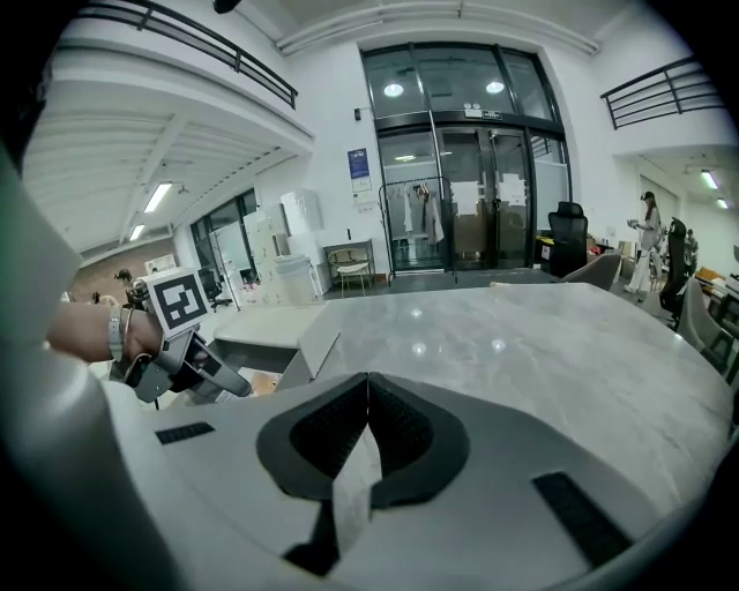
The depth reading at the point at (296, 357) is 0.23 metres.
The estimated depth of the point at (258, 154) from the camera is 2.25 metres.
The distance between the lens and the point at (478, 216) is 2.44 metres.
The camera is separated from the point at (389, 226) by 2.72 metres.
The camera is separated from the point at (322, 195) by 2.56 metres.
